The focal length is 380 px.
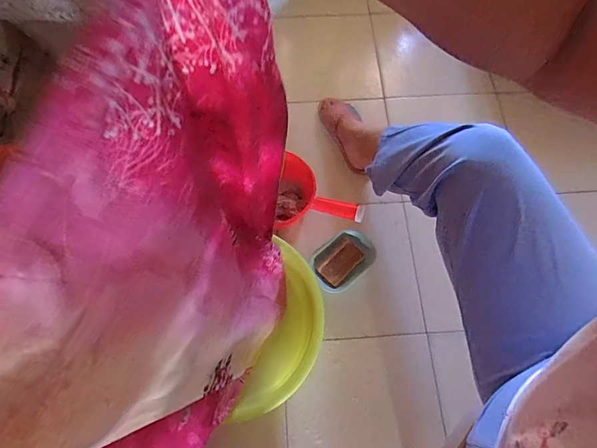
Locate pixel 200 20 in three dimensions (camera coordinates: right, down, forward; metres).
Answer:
(-0.064, -0.133, 0.248)

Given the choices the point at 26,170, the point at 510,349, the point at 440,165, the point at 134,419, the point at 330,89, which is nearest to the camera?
the point at 26,170

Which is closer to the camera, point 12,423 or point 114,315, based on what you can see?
point 12,423

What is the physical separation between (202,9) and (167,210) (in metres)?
0.132

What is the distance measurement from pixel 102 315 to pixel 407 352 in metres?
0.674

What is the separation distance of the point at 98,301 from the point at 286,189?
0.645m

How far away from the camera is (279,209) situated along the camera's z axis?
82.9 centimetres

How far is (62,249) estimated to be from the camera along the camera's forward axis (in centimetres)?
18.8

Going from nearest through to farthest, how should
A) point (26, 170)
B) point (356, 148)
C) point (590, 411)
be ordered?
point (26, 170) < point (590, 411) < point (356, 148)

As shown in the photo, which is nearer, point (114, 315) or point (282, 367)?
point (114, 315)

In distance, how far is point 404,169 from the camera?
652mm

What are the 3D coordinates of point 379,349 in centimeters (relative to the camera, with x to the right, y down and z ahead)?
(16.6, 25.7, 77.6)

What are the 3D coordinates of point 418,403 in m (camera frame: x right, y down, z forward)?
(0.231, 0.347, 0.734)

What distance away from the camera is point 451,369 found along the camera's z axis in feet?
2.476

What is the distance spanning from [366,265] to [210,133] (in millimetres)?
529

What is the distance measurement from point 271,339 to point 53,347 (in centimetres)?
53.6

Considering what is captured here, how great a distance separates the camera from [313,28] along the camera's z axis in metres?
0.919

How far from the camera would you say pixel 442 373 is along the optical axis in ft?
2.477

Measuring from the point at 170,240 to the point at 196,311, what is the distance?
11.6 centimetres

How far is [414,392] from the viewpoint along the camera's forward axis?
74.2cm

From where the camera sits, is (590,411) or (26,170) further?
(590,411)

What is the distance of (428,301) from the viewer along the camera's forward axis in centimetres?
79.5

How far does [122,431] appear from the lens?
0.923 feet
